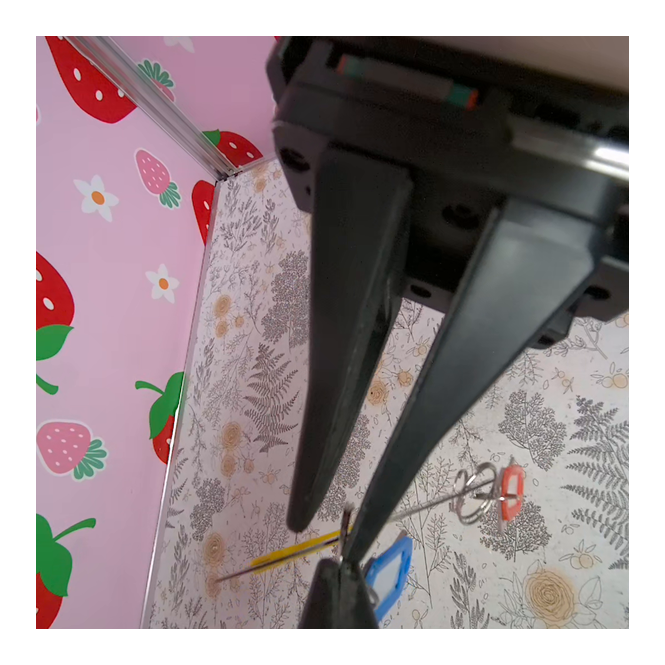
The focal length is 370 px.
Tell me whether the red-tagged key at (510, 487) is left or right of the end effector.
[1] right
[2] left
[1]
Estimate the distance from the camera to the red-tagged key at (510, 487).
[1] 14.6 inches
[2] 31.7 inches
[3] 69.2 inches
[1]
